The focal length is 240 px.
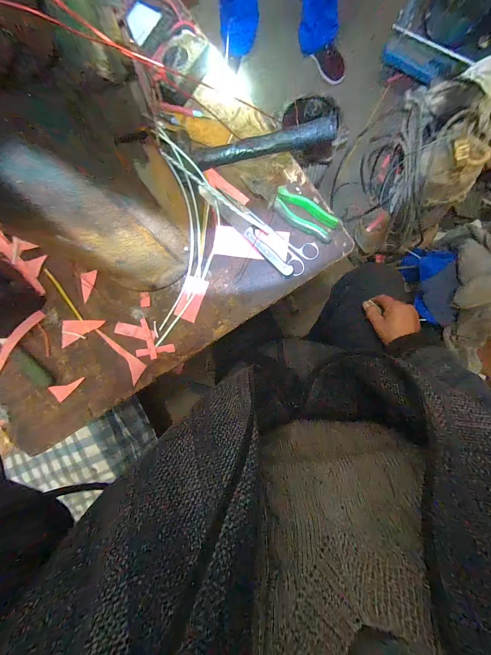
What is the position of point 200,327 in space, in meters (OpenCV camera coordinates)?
(-0.083, 0.000, 0.444)

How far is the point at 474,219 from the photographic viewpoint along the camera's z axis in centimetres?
91.8

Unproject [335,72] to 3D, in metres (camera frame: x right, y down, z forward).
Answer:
(0.399, -1.134, 1.078)

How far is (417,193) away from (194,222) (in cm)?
64.6

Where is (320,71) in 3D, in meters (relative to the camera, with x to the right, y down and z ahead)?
(0.343, -1.171, 1.109)

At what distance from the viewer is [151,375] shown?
448 mm

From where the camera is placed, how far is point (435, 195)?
26.20 inches

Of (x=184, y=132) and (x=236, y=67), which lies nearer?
(x=184, y=132)

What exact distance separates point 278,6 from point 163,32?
1.16 m

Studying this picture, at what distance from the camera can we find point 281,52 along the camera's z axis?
3.883 feet

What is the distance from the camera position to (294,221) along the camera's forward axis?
0.43m

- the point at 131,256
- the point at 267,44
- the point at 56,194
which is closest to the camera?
the point at 56,194

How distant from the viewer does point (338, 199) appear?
1.07m

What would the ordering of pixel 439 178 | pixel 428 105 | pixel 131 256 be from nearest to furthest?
1. pixel 131 256
2. pixel 439 178
3. pixel 428 105

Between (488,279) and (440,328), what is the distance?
15.7 cm

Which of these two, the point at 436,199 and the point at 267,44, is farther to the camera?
the point at 267,44

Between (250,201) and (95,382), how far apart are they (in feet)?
1.47

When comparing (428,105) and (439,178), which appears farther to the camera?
(428,105)

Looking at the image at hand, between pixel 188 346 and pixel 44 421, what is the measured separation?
30.0cm

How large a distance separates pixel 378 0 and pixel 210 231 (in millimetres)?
1196

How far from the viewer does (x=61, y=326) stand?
0.46 m

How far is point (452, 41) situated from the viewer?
0.84 metres

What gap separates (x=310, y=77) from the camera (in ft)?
3.94
